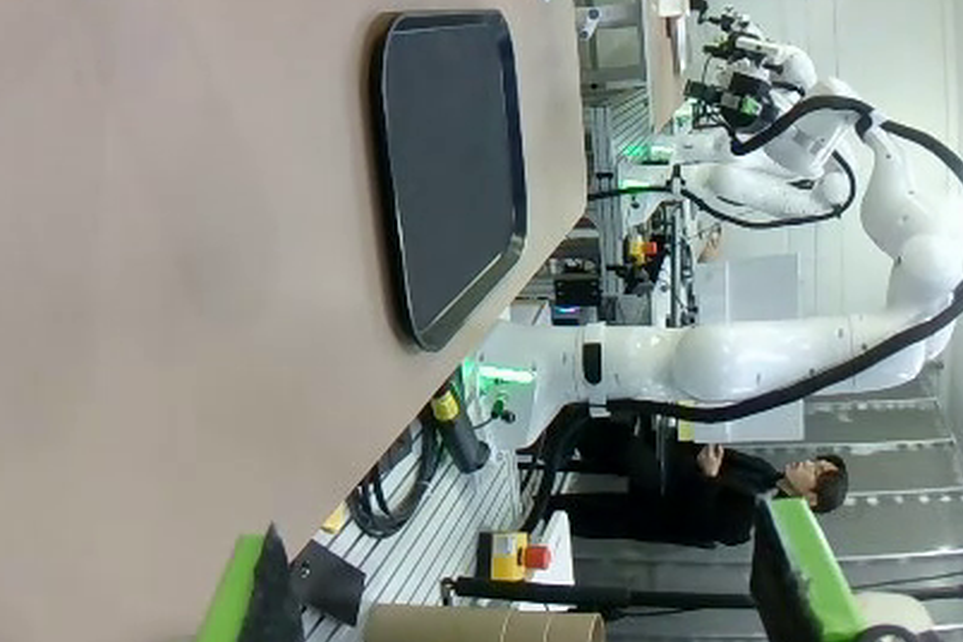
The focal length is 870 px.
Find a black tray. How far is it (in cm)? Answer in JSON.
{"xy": [441, 68], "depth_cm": 68.6}
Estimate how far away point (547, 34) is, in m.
1.006
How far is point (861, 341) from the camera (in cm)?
110.6
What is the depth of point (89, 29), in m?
0.322
